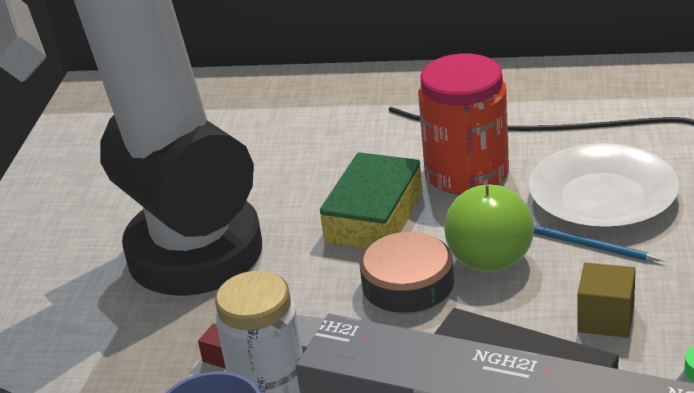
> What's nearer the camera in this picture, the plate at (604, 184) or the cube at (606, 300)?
The cube sits closer.
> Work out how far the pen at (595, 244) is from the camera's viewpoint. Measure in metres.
Approximately 1.17 meters.
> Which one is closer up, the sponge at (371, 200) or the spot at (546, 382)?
Looks like the spot at (546, 382).
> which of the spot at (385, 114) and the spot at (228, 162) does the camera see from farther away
The spot at (385, 114).
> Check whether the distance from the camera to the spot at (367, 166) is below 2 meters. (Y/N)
Y
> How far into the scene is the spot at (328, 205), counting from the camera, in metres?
Somewhere near 1.20 meters.
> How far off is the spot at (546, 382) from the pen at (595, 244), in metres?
The distance is about 0.42 meters.
